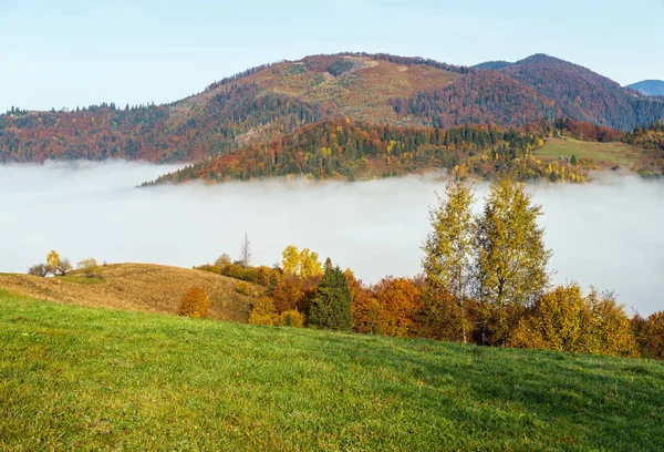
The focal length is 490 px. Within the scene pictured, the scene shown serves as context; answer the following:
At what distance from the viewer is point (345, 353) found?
806 inches

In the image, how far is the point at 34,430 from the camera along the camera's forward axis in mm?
10406

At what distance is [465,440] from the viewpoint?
36.6ft

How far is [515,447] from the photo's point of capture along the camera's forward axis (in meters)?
10.9

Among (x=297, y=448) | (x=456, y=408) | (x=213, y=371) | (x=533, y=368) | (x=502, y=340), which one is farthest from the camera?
(x=502, y=340)

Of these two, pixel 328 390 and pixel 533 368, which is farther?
pixel 533 368

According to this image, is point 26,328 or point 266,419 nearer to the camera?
point 266,419

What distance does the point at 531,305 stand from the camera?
40.4m

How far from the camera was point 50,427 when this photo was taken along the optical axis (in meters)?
10.8

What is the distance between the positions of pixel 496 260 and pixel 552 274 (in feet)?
14.5

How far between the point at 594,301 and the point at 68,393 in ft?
145

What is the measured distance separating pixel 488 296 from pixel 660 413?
23.2 meters

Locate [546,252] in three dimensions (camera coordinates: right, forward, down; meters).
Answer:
(15.59, 35.53, 1.89)

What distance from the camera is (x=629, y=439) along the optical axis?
461 inches

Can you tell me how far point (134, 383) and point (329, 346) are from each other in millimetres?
9942

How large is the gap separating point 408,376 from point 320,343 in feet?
22.3

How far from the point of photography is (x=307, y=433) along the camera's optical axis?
11352mm

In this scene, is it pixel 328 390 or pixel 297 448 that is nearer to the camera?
pixel 297 448

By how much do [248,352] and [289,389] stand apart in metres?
5.12

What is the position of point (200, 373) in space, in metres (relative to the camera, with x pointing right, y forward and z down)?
(-4.21, 15.66, 4.74)

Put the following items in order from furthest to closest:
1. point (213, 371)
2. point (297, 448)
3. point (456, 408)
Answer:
point (213, 371) → point (456, 408) → point (297, 448)

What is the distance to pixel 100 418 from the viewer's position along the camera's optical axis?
11.5m

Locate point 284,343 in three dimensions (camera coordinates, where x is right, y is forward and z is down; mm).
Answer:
(-2141, 22219, 5364)
